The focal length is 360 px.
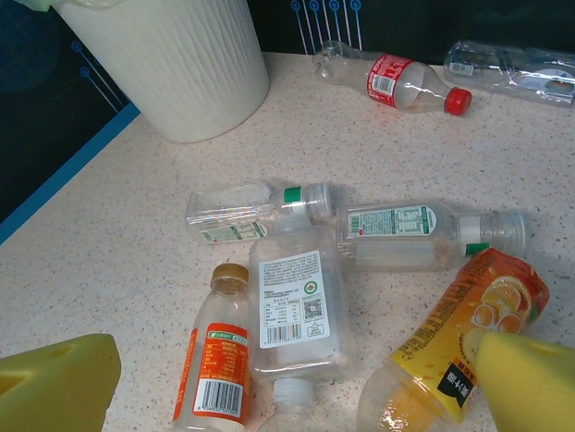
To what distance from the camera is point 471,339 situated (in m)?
0.250

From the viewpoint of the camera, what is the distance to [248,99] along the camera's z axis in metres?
0.562

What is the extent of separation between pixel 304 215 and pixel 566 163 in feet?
0.924

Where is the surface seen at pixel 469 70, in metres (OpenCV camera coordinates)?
(0.230, -0.184, 0.453)

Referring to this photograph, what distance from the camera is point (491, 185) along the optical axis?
15.16 inches

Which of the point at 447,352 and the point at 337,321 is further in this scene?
the point at 337,321

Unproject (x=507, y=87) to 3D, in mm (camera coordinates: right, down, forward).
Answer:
(272, -158, 440)

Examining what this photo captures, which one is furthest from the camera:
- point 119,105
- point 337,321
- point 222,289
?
point 119,105

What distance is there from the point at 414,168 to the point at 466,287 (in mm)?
191

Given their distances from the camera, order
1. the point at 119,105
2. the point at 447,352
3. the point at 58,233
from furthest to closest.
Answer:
the point at 119,105, the point at 58,233, the point at 447,352

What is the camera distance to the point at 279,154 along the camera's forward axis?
513mm

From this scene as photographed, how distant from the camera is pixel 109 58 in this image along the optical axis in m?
0.457

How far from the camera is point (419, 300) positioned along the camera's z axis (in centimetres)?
33.6

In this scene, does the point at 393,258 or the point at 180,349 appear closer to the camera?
the point at 393,258

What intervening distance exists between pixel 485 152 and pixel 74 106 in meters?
0.699

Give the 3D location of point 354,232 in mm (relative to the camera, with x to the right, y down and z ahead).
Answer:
(61, 15, 331)

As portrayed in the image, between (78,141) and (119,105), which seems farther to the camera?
(119,105)

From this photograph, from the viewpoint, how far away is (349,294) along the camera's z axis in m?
0.359

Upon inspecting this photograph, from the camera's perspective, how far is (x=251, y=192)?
1.325ft

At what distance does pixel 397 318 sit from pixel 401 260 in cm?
5.4

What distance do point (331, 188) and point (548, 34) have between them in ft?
1.057

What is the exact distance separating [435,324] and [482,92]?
34.8 cm

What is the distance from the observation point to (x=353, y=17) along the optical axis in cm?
55.2
